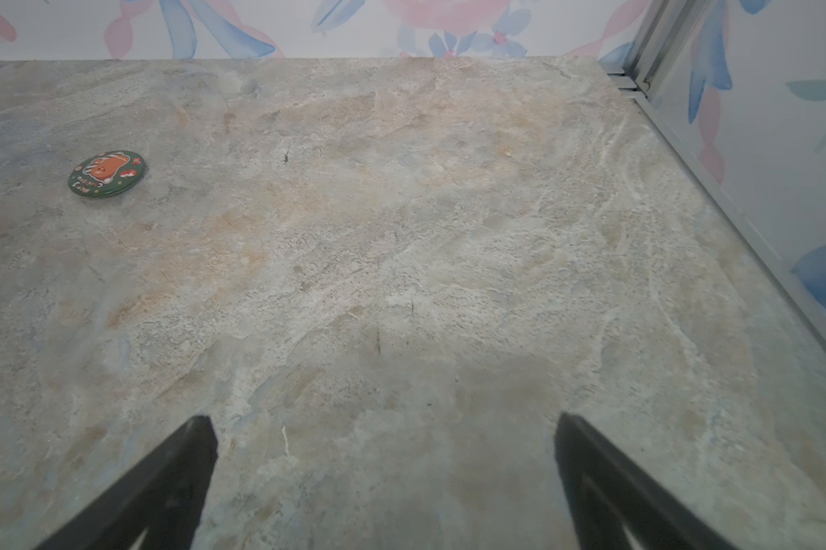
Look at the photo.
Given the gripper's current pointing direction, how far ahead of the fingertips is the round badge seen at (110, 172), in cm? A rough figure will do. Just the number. 19
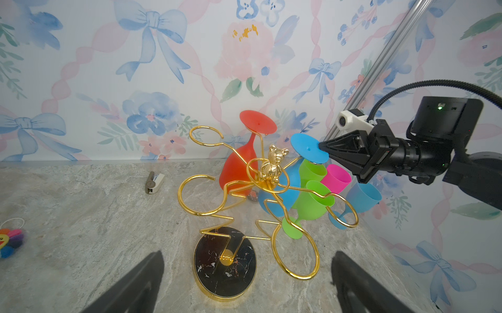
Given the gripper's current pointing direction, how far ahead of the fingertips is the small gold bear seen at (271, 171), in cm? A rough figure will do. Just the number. 15
